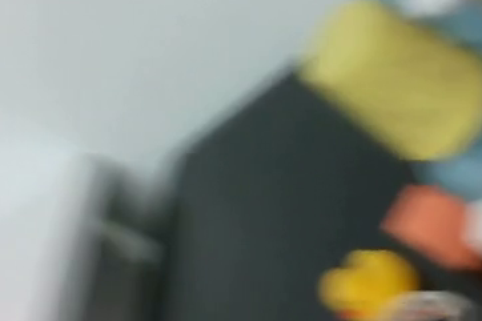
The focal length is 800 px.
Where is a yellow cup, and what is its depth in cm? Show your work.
Location: (418, 91)
Endpoints: (372, 134), (432, 30)
Size in pixels = √((432 − 372)² + (134 − 30)²) = 120 px
Real size ≈ 5.5 cm
Distance from the camera = focal length × real size / size in pixels = 800 × 5.5 / 120 = 36.7 cm
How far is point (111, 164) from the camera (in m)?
0.984
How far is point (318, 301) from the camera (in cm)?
52.1
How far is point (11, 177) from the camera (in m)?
1.054
